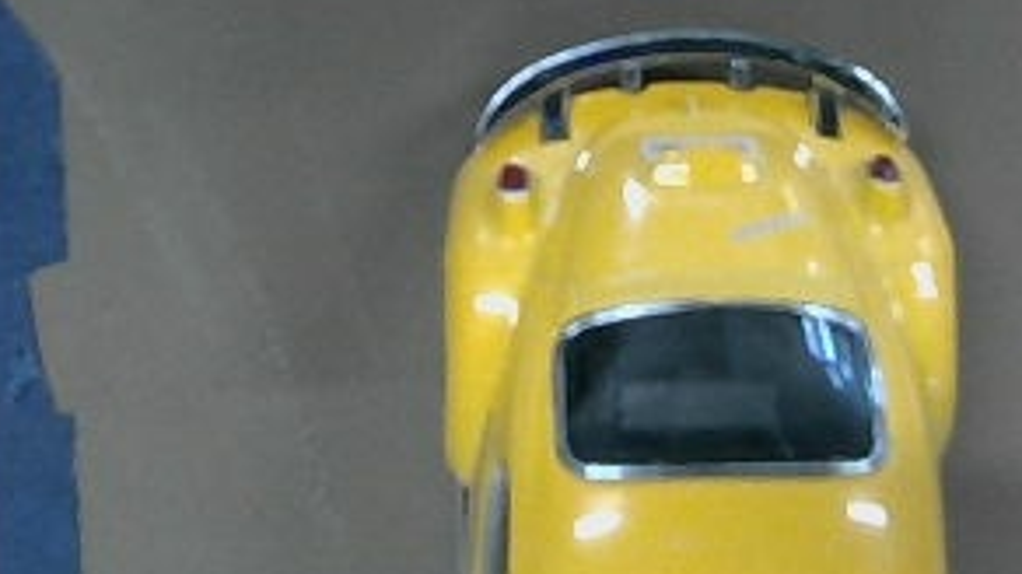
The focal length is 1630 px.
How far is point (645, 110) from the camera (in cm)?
15.4
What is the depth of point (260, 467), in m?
0.17
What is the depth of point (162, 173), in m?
0.17
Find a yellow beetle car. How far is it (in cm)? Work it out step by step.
Position in the image: (701, 250)
Endpoints: (460, 483), (936, 483)
Apparent size = 936 - 460 = 476 px
Actual size ≈ 4.3 cm
Depth = focal length × actual size / apparent size = 1630 × 4.3 / 476 = 14.7 cm
